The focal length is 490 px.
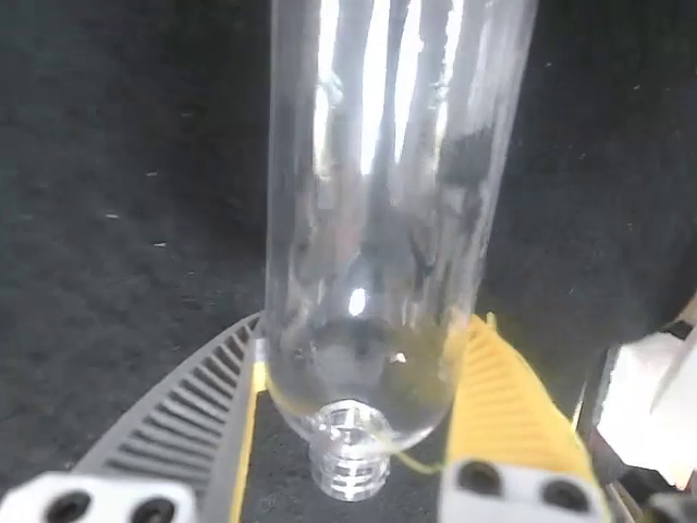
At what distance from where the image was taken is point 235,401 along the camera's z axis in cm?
10.1

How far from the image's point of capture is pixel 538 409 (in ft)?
0.313

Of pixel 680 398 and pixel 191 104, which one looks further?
pixel 680 398

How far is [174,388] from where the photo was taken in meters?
0.098

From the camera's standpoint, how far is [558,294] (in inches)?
6.37

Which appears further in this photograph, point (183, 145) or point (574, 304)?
point (574, 304)

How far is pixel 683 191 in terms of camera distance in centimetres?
15.0

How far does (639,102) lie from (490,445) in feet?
0.343

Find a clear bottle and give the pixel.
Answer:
[376,208]

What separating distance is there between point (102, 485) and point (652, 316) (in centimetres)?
17.5

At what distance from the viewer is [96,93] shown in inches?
4.55

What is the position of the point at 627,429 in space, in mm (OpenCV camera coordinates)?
(116, 69, 198)

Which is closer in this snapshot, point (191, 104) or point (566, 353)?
point (191, 104)

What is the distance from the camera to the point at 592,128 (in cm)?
13.7

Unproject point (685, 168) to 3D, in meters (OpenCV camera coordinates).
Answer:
(0.104, -0.026, 0.147)

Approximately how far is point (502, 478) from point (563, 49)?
10.5cm

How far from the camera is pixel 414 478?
0.191 metres

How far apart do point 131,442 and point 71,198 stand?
0.069 metres
